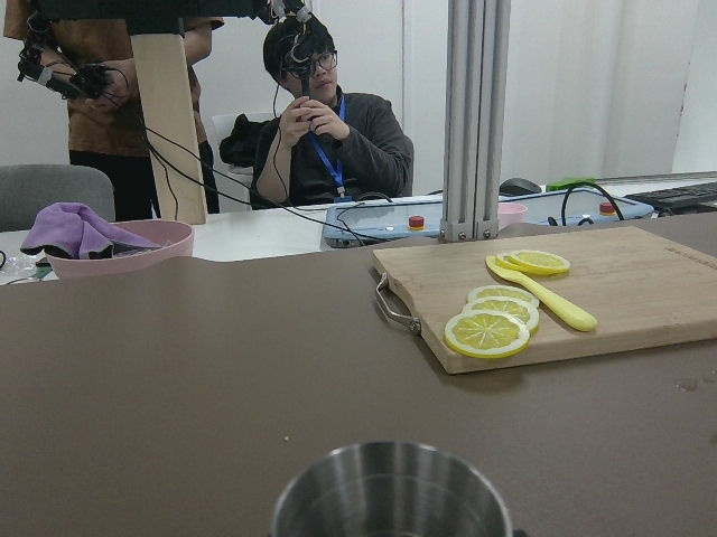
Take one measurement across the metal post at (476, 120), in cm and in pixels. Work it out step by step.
Real size: about 6.4 cm
Opposite edges: (446, 119), (502, 121)
Apparent size = sqrt((502 - 446)^2 + (121 - 119)^2) = 56 px
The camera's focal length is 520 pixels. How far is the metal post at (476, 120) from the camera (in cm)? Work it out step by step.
Depth = focal length * real size / apparent size = 520 * 6.4 / 56 = 59.4 cm
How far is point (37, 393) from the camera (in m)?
0.362
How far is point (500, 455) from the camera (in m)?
0.289
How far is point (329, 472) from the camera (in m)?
0.243
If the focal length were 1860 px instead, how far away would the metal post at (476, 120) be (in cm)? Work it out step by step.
Depth = focal length * real size / apparent size = 1860 * 6.4 / 56 = 212.6 cm
